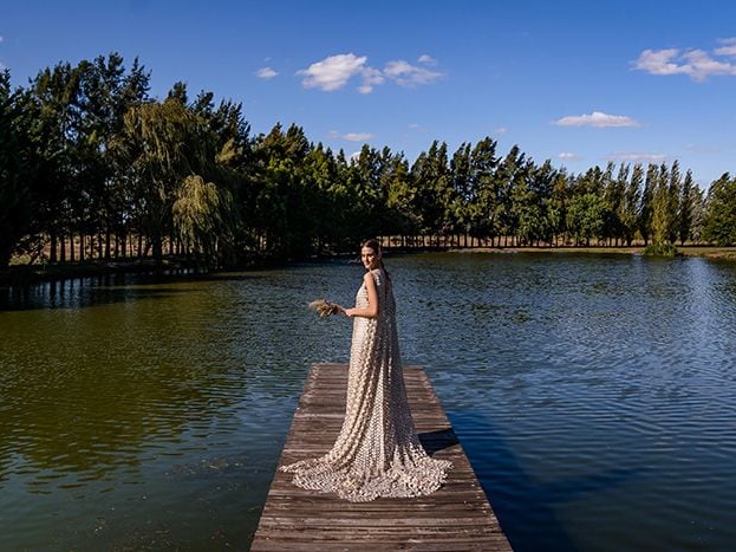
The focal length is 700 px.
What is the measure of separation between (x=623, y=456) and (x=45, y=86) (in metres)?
52.8

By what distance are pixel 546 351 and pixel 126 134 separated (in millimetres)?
38345

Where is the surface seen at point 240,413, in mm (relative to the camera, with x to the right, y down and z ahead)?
(-2528, 2717, 13908)

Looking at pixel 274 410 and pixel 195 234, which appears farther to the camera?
pixel 195 234

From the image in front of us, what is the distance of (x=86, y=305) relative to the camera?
102 ft

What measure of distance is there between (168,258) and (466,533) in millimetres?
51590

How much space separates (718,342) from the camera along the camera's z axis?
2273 cm

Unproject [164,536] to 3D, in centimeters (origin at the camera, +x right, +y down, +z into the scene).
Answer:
(-242, 310, 838)

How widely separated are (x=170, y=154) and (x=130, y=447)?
127ft

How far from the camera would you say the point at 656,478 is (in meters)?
10.5

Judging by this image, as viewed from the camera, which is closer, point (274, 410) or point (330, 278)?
point (274, 410)

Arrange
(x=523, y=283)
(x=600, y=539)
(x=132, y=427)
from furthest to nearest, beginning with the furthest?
1. (x=523, y=283)
2. (x=132, y=427)
3. (x=600, y=539)

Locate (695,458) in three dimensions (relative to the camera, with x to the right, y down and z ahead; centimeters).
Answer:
(536, 298, 1140)

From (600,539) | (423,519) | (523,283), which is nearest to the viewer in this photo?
(423,519)

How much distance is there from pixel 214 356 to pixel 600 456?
11.8 metres

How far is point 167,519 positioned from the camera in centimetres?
886

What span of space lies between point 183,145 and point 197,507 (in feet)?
138

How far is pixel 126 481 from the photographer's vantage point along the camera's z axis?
10241 mm

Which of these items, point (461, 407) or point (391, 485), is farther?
point (461, 407)

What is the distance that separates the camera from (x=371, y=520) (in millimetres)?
6844

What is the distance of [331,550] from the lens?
20.4 ft

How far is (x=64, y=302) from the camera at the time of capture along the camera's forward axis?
3224cm

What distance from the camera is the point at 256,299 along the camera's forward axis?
112 ft
